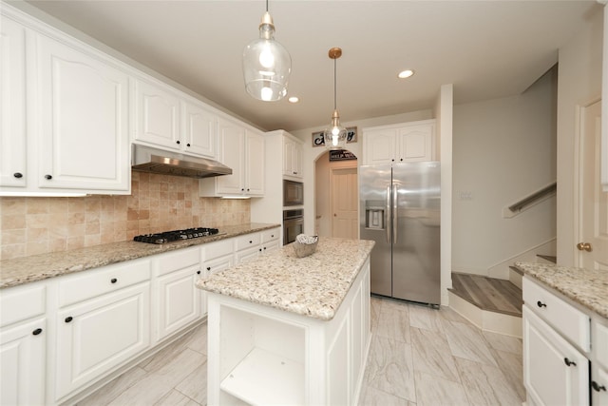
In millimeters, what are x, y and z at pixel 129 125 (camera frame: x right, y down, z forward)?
(-1436, -642, 1746)

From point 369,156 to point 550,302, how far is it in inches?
94.0

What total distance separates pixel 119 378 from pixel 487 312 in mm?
3209

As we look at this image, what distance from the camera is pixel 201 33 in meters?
1.72

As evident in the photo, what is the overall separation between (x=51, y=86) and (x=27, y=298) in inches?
49.8

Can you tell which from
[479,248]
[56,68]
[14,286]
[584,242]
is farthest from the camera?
[479,248]

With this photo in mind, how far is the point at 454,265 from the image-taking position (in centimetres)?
319

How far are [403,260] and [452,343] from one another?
3.05ft

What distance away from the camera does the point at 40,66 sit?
4.23ft

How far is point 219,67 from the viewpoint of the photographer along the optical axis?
216 cm

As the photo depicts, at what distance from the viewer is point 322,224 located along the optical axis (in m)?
5.41

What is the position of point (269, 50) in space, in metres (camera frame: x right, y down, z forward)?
(-0.15, -0.65, 0.91)

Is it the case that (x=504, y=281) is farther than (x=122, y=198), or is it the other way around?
(x=504, y=281)

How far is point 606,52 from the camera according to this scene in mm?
1238

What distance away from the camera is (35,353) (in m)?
1.15

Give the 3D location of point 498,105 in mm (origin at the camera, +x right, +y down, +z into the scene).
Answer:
(2674, -1347, 2918)

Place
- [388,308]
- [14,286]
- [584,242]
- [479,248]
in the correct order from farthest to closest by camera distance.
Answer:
1. [479,248]
2. [388,308]
3. [584,242]
4. [14,286]

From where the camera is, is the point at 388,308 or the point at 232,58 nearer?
the point at 232,58

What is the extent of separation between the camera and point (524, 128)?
2.82 m

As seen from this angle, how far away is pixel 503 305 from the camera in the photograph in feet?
7.17

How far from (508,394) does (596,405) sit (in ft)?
2.47

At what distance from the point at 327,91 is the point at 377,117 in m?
1.20
